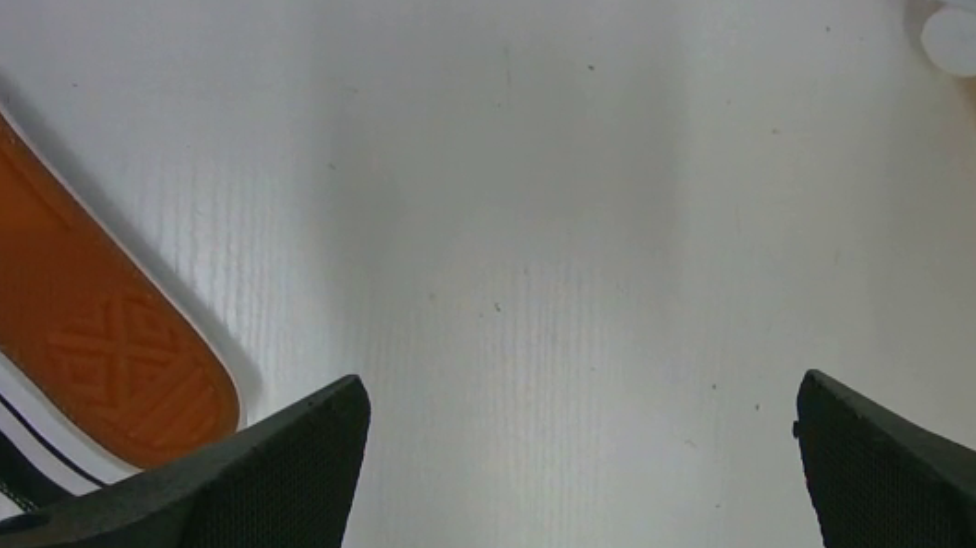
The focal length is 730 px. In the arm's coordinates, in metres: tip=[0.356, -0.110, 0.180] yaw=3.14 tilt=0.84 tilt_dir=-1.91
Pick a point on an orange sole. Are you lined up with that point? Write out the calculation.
Orange sole: pixel (76, 314)
Where the gripper would land if it went straight down: (445, 305)
Gap right in the image ≈ -0.122 m
Gap up in the image ≈ 0.008 m
Image right, in the arm's axes = (cos(yaw), sin(yaw)) = (cos(3.14), sin(3.14)) = (-1.000, 0.002)
Image up, in the arm's axes = (-sin(yaw), cos(yaw)) = (-0.002, -1.000)
Move = gap right · image right + gap up · image up = -0.122 · (-1.000, 0.002) + 0.008 · (-0.002, -1.000) = (0.122, -0.008) m
Goal = tip + move = (0.356, -0.110) + (0.122, -0.008) = (0.478, -0.118) m
Length of the move = √(0.122² + (-0.008)²) = 0.122 m
Lined up (within 0.02 m)? 0.122 ≥ 0.02, so no
